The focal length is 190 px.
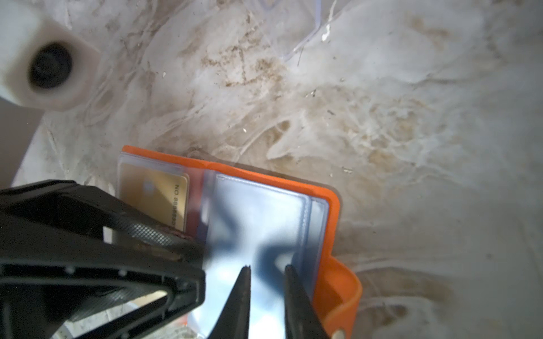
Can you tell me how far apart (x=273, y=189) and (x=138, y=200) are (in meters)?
0.09

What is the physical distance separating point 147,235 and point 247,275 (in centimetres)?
5.7

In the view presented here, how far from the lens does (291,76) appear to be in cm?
9.8

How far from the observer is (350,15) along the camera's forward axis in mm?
86

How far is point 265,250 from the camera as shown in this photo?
0.330 feet

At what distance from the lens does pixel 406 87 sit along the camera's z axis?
79 millimetres

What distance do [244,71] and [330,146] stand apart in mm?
63

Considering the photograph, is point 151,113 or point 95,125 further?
point 95,125

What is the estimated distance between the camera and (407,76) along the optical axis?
3.11 inches

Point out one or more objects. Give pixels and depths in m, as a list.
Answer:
- orange card holder [333,223]: 0.091 m
- tan-gold credit card [154,199]: 0.117 m

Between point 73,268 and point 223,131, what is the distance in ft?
0.27

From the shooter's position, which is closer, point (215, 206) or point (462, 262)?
point (462, 262)

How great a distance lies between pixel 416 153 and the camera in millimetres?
79

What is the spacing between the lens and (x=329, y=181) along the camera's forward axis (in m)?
0.09

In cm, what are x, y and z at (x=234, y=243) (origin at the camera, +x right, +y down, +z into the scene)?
(-1.9, 4.0, 10.7)

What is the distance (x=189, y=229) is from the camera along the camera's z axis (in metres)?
0.11

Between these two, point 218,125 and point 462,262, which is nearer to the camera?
point 462,262

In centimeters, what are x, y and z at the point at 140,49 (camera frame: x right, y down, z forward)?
(-9.6, -8.3, 14.2)
